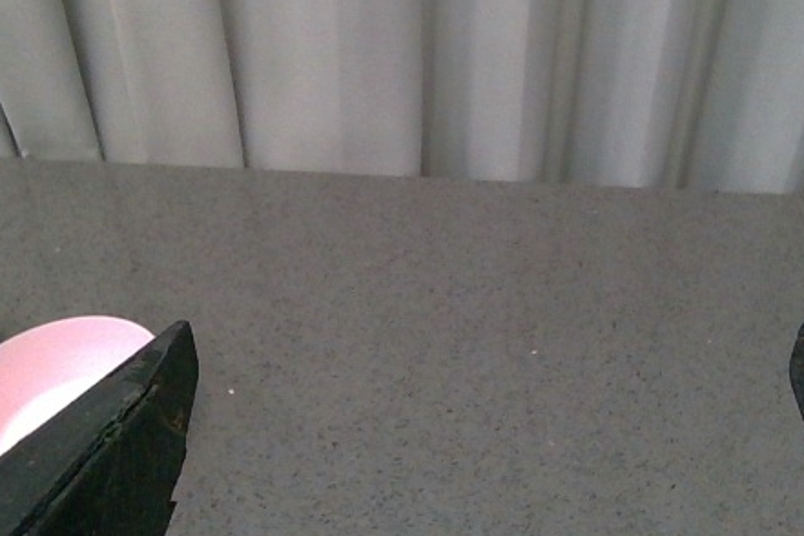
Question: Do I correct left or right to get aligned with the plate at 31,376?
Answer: left

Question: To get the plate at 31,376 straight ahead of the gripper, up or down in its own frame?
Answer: down

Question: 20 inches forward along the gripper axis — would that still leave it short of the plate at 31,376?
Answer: no

